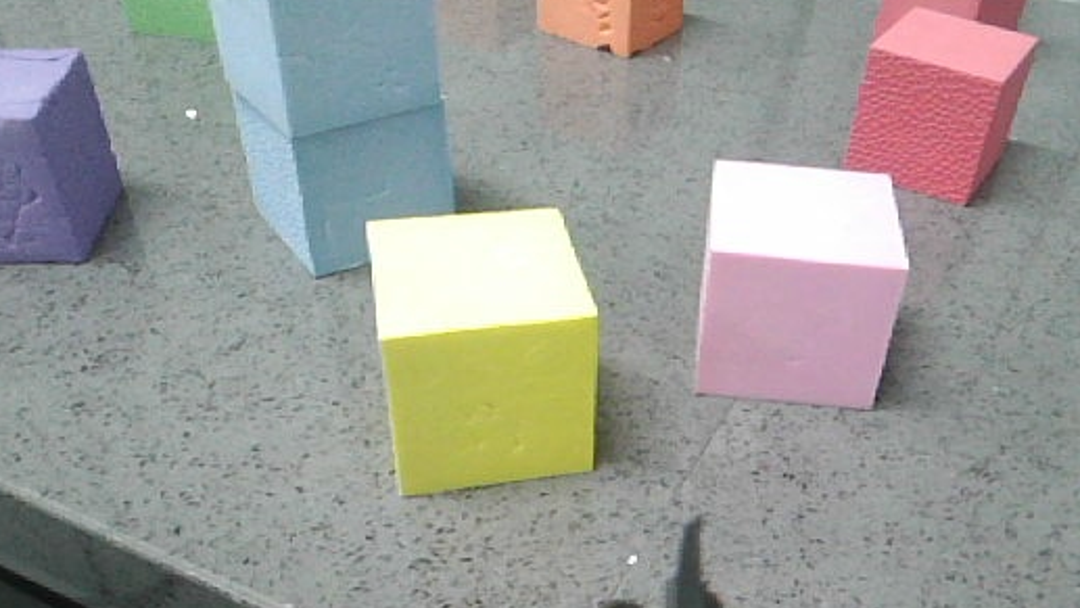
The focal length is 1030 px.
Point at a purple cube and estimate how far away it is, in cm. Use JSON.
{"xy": [49, 164], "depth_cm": 37.1}
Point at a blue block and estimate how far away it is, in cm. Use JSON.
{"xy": [322, 7], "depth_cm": 33.8}
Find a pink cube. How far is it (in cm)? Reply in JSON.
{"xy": [805, 247], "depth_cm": 32.5}
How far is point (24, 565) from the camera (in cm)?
32.9
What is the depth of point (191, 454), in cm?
32.3
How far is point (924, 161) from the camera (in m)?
0.469
